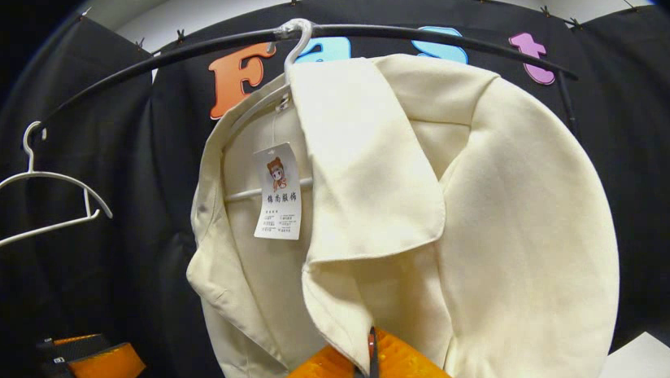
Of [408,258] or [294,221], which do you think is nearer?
[408,258]

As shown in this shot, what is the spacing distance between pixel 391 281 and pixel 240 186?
20.1cm

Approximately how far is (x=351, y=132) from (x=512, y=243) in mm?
118

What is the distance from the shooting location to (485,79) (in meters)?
0.122

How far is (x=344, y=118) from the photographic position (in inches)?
6.19

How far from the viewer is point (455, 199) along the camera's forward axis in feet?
0.438

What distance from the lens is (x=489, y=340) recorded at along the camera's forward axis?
4.60 inches

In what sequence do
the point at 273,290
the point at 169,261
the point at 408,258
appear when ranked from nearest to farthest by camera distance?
the point at 408,258, the point at 273,290, the point at 169,261

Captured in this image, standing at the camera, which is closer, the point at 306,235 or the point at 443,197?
the point at 443,197

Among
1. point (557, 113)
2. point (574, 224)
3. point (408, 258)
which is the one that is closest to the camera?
point (574, 224)

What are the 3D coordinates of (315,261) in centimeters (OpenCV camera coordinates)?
(-1.1, 4.1, 12.6)

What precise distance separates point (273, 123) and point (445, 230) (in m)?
0.194

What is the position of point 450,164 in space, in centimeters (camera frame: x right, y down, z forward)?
(6.8, -1.7, 14.4)

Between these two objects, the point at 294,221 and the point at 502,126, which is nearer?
the point at 502,126

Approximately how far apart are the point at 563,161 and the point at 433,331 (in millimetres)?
142

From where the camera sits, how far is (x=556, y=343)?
73 millimetres

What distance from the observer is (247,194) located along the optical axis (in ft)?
0.887

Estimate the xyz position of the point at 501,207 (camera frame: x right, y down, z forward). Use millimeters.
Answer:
(89, 9, 119)

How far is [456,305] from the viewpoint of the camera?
13.1 cm

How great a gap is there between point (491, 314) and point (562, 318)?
5.1cm

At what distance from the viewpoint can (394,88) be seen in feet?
0.527

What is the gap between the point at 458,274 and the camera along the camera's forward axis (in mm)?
131

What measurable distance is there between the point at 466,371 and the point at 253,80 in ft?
3.369
